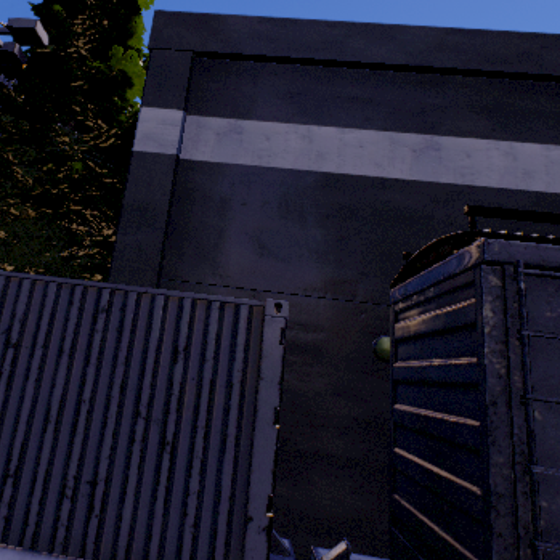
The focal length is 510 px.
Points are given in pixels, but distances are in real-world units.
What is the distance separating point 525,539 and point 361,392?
5228 mm

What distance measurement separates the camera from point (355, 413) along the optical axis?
9.73 metres

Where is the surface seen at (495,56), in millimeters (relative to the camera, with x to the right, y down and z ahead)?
(4415, -4678, 10854)

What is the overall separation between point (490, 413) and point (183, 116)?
797 centimetres

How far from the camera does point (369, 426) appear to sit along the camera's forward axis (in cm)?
971

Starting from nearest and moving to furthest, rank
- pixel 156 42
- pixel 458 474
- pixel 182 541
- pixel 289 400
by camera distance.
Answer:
pixel 182 541, pixel 458 474, pixel 289 400, pixel 156 42

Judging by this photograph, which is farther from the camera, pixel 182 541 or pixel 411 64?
pixel 411 64

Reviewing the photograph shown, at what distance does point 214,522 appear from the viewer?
190 inches

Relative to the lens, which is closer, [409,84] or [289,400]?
[289,400]

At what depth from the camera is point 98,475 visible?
479 centimetres

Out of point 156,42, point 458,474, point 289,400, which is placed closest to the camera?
point 458,474

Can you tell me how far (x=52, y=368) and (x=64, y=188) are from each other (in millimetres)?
6618

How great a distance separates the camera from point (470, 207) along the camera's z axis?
5.45m

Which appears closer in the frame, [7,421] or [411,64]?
[7,421]

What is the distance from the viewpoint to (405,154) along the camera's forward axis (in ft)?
34.8

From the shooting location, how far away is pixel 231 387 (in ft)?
16.4

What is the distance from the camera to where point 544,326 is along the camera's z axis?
4.93 m

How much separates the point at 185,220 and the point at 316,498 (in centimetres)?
537

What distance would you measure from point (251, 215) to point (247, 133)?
5.90 ft

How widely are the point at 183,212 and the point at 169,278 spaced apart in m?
1.35

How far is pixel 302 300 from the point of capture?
32.7ft

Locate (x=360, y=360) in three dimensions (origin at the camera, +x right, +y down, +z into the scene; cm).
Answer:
(136, 136, 988)

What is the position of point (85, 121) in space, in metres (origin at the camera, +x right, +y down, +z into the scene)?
(-5.35, -4.37, 13.09)
